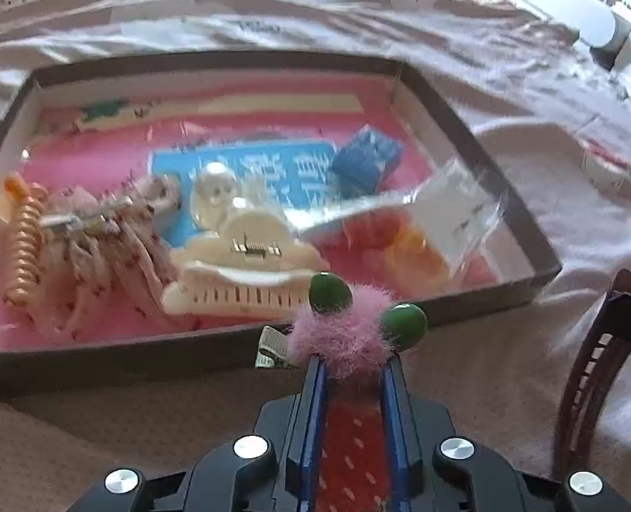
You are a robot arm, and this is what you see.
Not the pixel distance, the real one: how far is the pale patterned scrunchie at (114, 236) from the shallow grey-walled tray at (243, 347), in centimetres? They're about 7.7 centimetres apart.
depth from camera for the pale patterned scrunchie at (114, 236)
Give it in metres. Looks like 0.169 metres.
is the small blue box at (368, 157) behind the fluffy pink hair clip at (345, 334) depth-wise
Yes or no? Yes
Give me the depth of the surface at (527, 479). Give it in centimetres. About 6.7 centimetres.
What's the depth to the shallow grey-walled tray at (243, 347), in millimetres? I'd estimate 149 millimetres.
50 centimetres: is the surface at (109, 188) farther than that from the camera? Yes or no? No
